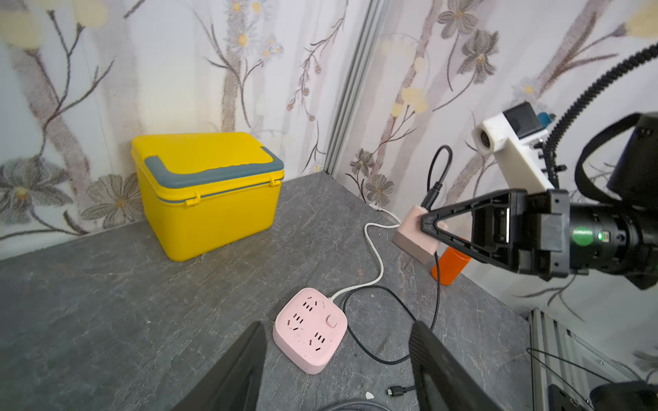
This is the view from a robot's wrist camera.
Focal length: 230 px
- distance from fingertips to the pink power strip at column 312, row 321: 12 in.
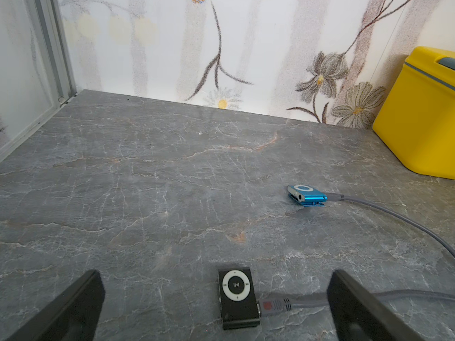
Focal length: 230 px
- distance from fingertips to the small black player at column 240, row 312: 4 in.
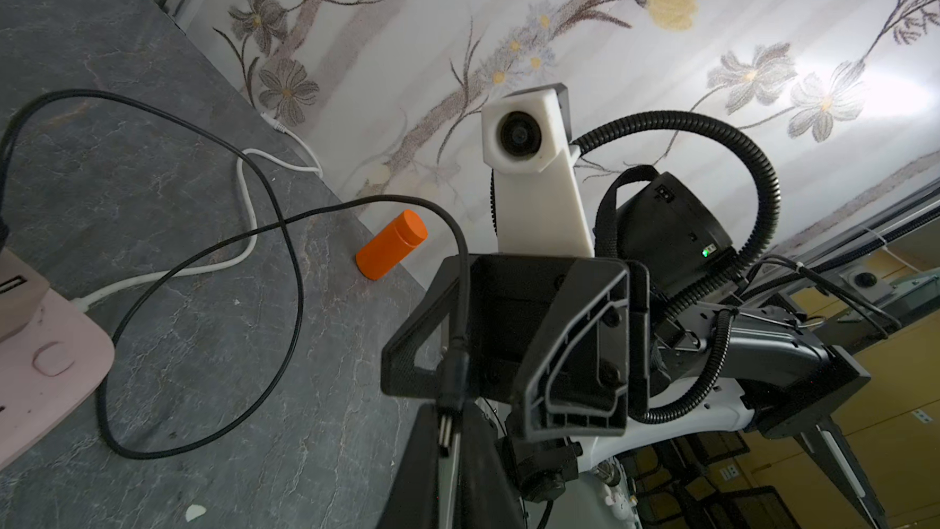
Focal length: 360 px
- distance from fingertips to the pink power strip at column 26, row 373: 11 in.
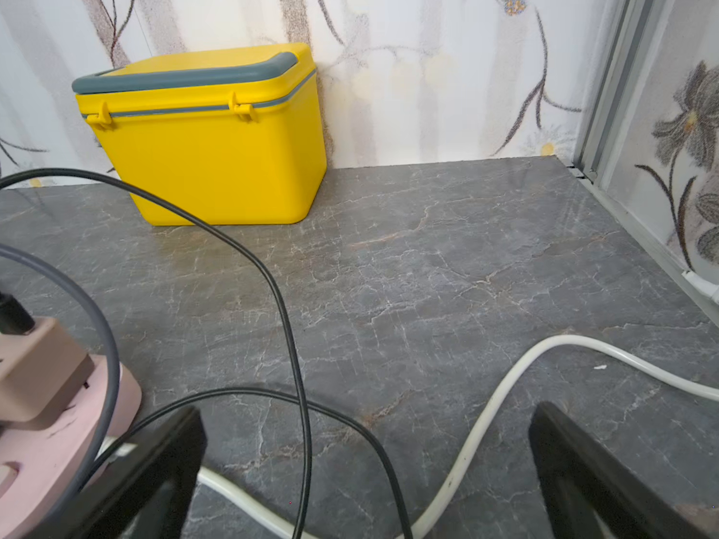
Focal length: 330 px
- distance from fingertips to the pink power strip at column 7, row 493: 8 in.
